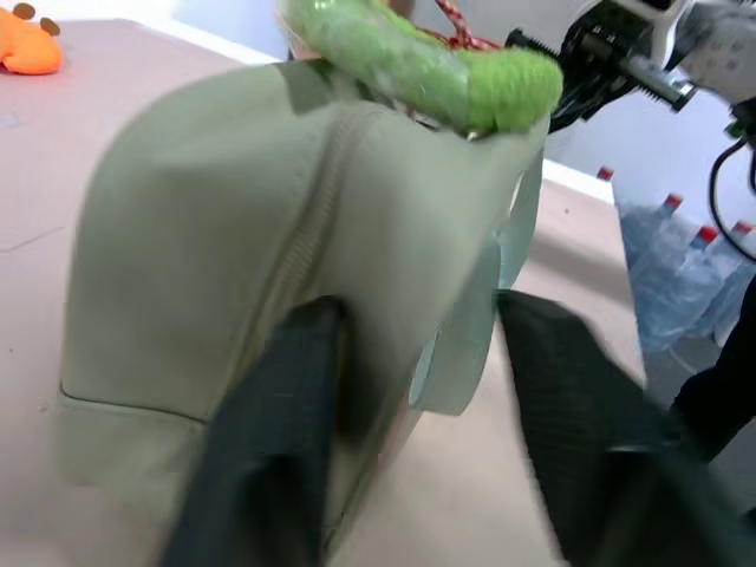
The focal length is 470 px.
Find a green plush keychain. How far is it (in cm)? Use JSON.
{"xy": [487, 91], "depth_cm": 11.3}
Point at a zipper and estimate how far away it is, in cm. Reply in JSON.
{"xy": [289, 278], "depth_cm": 10.1}
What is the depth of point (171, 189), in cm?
9.7
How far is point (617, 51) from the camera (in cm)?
27.8
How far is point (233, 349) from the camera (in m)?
0.108
